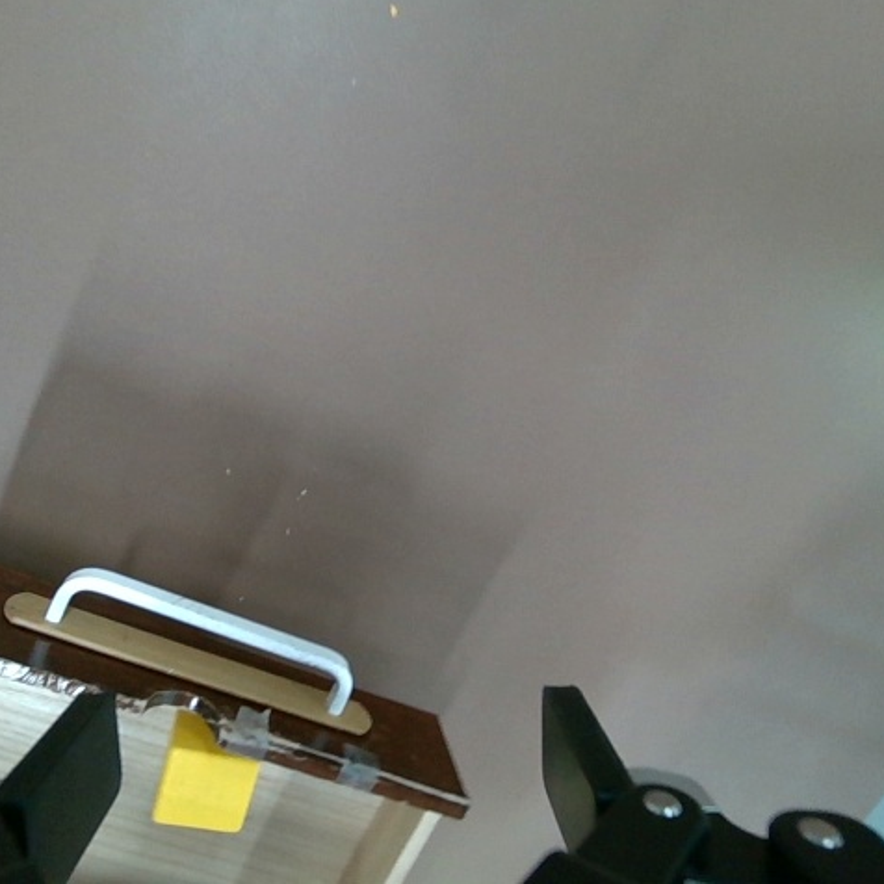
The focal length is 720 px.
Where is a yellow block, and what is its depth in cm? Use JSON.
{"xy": [205, 797], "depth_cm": 38.2}
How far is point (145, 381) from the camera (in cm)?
47.6
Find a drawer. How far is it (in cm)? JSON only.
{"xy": [136, 738], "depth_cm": 42.2}
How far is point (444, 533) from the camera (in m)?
0.538
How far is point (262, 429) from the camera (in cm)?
49.6
